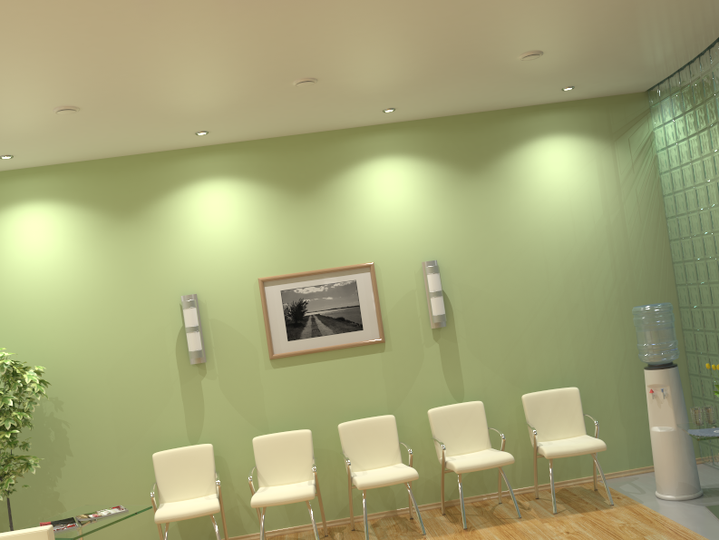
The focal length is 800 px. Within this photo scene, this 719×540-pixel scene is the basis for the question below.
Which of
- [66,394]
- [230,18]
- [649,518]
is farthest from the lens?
[66,394]

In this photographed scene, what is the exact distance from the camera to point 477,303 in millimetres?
7001

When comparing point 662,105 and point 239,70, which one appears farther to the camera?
point 662,105

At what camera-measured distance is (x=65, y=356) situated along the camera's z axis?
21.8 feet

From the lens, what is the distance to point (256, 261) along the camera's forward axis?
269 inches

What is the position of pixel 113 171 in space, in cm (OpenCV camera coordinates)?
(-206, -83, 676)

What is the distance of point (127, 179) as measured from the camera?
22.2 feet

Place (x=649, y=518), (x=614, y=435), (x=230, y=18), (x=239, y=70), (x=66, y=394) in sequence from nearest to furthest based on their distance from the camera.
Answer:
(x=230, y=18) < (x=239, y=70) < (x=649, y=518) < (x=66, y=394) < (x=614, y=435)

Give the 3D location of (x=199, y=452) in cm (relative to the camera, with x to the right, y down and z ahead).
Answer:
(-131, 150, 655)

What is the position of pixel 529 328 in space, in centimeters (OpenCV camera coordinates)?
(148, 52, 703)

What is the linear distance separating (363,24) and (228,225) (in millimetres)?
2821

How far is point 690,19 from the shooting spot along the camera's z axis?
5.25 meters

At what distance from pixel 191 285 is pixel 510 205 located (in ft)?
9.30

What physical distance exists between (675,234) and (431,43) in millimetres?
3331

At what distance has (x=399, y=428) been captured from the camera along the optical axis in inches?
271

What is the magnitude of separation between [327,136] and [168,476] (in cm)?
313

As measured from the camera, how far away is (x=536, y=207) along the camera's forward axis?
7.10 m

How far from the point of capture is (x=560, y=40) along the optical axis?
5.29 meters

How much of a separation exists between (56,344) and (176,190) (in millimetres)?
1619

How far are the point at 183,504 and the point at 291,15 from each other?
388 centimetres

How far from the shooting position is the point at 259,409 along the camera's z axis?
677cm

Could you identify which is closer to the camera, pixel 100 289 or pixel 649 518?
pixel 649 518
